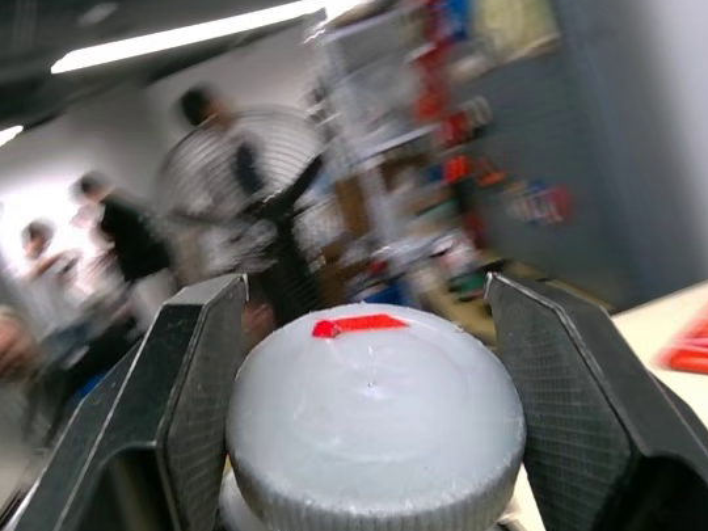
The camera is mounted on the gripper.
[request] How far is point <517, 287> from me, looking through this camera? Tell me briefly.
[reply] It's about 89 millimetres away.
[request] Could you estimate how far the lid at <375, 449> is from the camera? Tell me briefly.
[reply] 73 millimetres.
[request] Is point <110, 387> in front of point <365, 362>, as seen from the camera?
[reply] Yes.
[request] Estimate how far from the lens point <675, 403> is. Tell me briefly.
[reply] Looks like 64 millimetres.
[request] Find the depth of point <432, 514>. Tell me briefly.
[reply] That's 66 millimetres.
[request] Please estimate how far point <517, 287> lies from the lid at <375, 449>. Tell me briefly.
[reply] roughly 37 millimetres
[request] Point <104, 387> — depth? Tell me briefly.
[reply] Somewhere near 64 millimetres.
